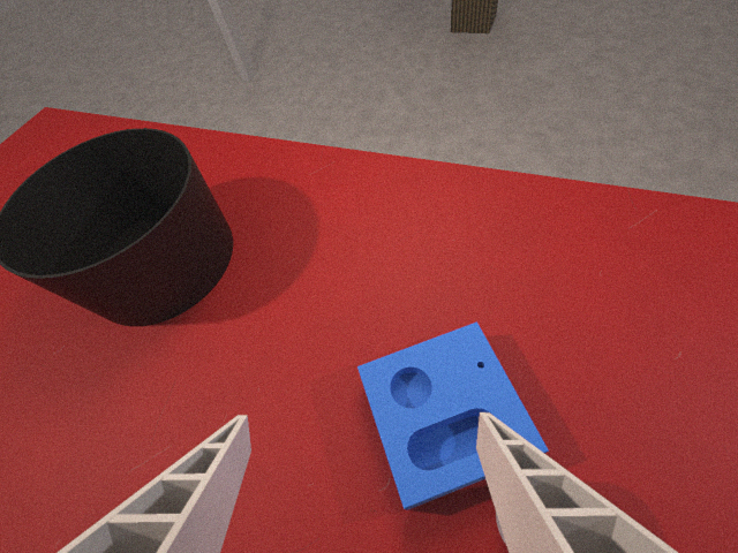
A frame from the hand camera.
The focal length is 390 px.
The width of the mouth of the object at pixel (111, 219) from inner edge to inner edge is 6.9 inches.
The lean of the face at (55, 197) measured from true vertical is 5°.
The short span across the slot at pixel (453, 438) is 1.1 inches.
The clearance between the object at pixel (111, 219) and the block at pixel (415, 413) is 7.4 inches.
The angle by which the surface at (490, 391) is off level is 0°.
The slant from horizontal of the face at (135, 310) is 85°.
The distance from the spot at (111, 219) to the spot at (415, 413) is 16.2 inches.
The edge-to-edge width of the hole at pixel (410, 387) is 1.2 inches.
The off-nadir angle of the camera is 34°.
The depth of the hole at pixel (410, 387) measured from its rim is 0.5 inches.
